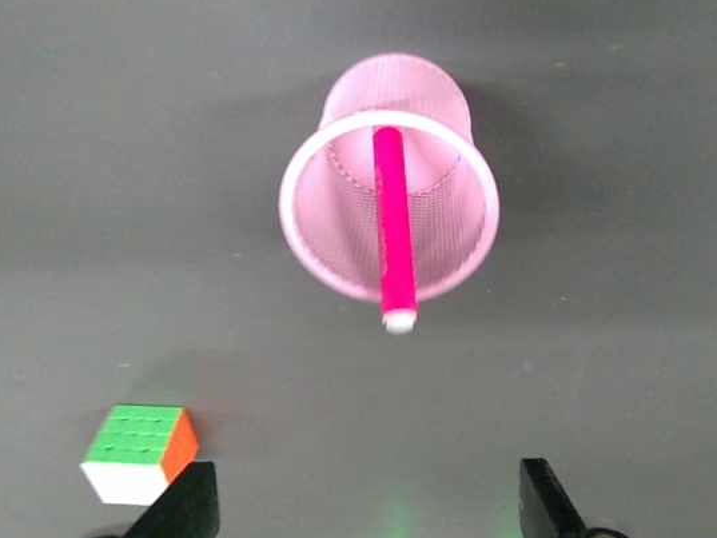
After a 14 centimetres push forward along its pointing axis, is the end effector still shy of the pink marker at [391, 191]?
no
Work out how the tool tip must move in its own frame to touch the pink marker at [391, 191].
right: 0.5 centimetres, then up: 10.4 centimetres, then forward: 7.8 centimetres
